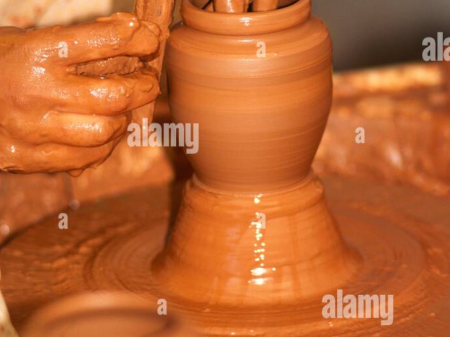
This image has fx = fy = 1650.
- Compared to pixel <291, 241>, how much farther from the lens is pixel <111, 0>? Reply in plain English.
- Depth-wise, pixel <111, 0> exceeds pixel <291, 241> by 24.8 centimetres.
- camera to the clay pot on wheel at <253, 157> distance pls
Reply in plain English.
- The clay pot on wheel at <253, 157> lies at roughly 101.5 centimetres from the camera.
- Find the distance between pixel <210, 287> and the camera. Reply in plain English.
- The depth of pixel <210, 287> is 103.6 centimetres.
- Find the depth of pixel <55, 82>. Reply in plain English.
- The camera sees pixel <55, 82> at a depth of 93.7 centimetres.
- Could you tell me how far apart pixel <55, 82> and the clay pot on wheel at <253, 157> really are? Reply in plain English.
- The 3D distance between pixel <55, 82> and the clay pot on wheel at <253, 157> comes to 14.7 centimetres.
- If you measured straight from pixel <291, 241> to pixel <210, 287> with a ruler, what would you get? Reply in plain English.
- Straight-line distance, pixel <291, 241> to pixel <210, 287>: 5.8 centimetres.
